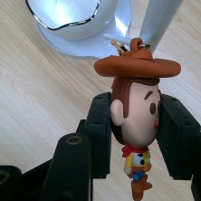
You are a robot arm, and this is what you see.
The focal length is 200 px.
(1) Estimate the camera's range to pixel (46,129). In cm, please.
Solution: Around 34.4cm
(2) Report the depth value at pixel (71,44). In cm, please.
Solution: Around 34.1cm
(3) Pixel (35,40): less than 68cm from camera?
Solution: Yes
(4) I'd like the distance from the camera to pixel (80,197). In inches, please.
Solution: Around 1.9in
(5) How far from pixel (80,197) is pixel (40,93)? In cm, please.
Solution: Around 31.9cm
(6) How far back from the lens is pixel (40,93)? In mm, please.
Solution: Around 350mm
